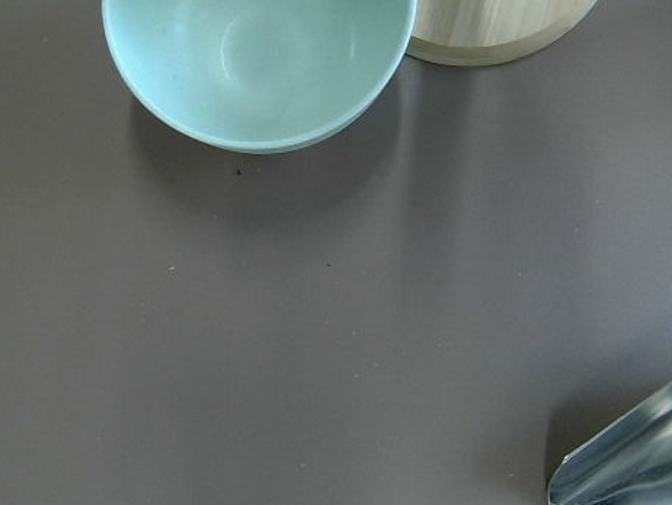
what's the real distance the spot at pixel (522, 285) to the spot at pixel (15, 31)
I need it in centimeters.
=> 29 centimeters
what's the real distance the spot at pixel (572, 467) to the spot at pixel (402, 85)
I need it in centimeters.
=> 20 centimeters
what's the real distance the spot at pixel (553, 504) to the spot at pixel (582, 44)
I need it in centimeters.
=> 22 centimeters
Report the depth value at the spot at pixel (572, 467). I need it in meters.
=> 0.29 meters
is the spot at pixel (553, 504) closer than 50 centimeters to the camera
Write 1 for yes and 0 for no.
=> 1
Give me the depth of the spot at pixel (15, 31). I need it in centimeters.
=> 36 centimeters
